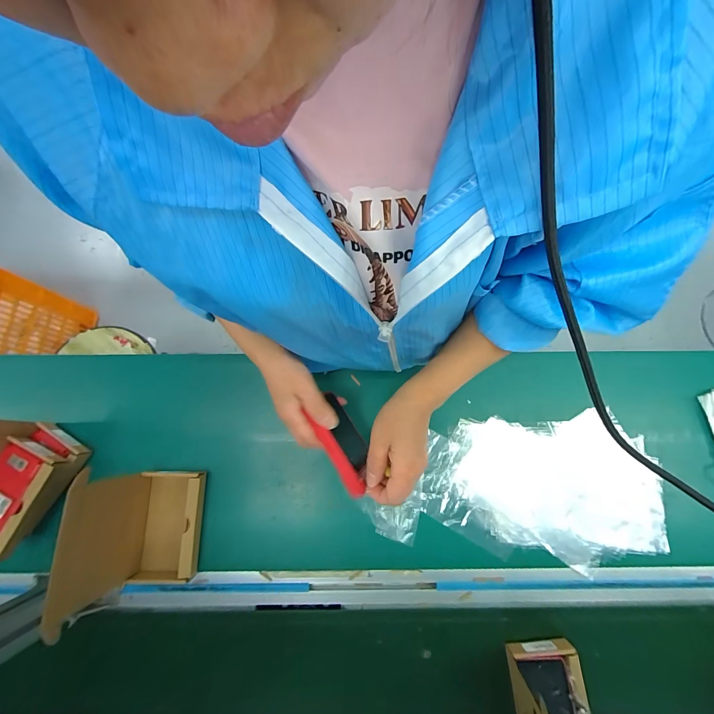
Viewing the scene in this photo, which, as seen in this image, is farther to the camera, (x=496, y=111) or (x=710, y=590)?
(x=710, y=590)

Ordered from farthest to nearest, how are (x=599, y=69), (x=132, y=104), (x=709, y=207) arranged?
(x=709, y=207)
(x=132, y=104)
(x=599, y=69)

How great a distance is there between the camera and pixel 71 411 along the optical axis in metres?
0.486

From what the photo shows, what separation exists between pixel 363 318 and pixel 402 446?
0.470ft

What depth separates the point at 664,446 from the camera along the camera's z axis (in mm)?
480

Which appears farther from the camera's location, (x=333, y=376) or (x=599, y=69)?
(x=333, y=376)

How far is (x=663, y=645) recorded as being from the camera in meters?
0.446

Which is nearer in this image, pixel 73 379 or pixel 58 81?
pixel 58 81

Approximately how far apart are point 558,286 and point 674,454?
1.656 feet

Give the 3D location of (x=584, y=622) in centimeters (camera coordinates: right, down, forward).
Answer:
(30.8, 36.0, 44.2)

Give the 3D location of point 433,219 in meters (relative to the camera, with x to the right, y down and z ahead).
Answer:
(0.038, -0.068, 0.161)

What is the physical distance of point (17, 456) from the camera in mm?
433

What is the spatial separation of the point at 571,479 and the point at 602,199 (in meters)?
0.434

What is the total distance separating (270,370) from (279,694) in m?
0.410

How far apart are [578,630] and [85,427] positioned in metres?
0.761

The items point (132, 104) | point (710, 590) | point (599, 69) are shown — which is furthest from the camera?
point (710, 590)

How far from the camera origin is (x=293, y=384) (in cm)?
35.0

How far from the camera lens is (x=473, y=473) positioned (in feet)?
1.517

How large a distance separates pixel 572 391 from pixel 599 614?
0.997ft

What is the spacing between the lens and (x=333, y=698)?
402mm

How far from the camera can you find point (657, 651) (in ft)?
1.457

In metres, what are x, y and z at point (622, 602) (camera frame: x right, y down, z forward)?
(0.366, 0.338, 0.449)

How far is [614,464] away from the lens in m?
0.461
